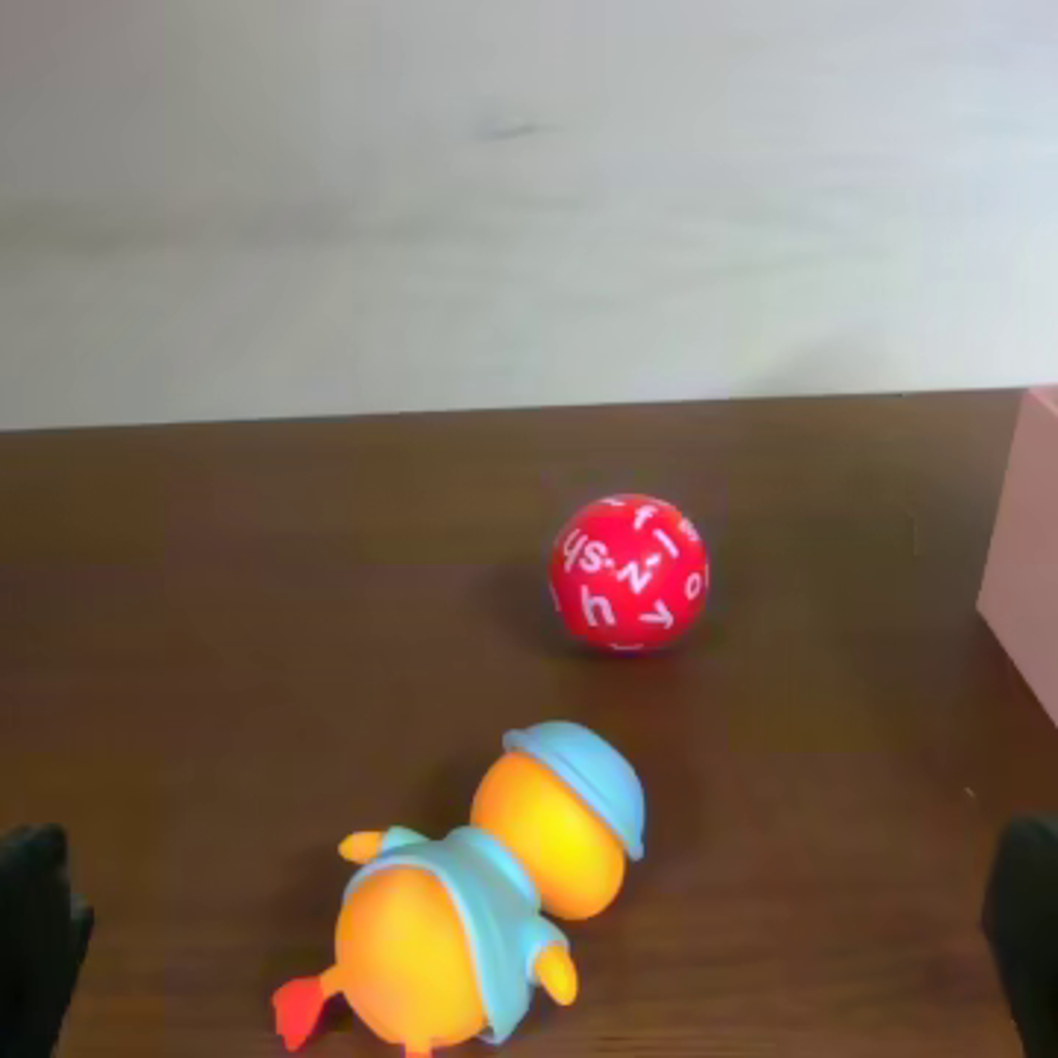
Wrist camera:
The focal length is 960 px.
Seen from the camera, the duck lies at a depth of 248 millimeters.
In reality, the ball is 65 millimeters wide.
Looking through the camera, the ball is about 370 millimeters away.
